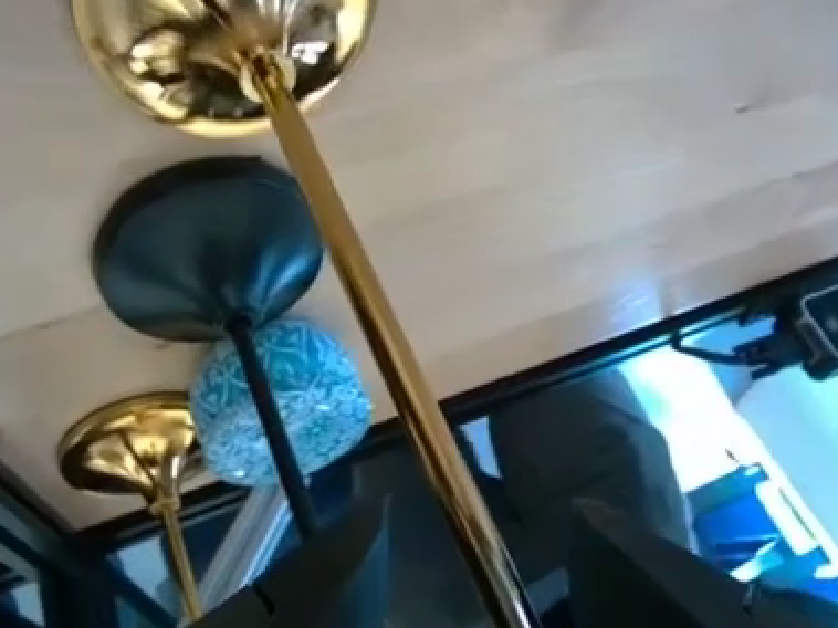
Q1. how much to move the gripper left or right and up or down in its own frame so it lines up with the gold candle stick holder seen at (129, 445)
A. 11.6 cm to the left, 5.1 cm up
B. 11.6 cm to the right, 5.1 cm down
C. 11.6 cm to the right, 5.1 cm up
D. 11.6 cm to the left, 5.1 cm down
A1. D

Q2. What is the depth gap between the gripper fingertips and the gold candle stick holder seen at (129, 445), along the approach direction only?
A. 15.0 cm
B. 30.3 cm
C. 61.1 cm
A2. A

